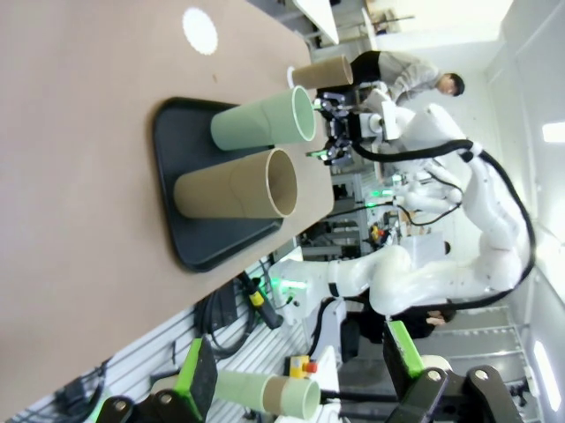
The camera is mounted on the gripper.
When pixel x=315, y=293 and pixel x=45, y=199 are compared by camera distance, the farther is pixel x=315, y=293.
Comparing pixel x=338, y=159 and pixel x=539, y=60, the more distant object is pixel x=539, y=60.
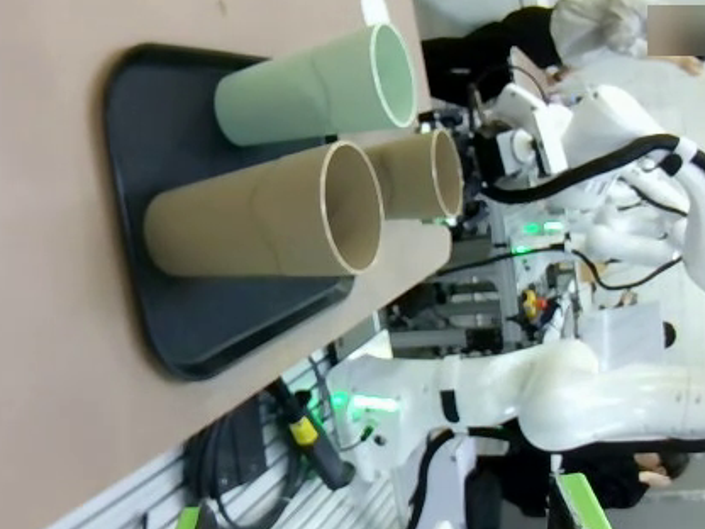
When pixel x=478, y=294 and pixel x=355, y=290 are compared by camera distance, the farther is pixel x=478, y=294.
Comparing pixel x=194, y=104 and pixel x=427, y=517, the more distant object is pixel x=427, y=517.
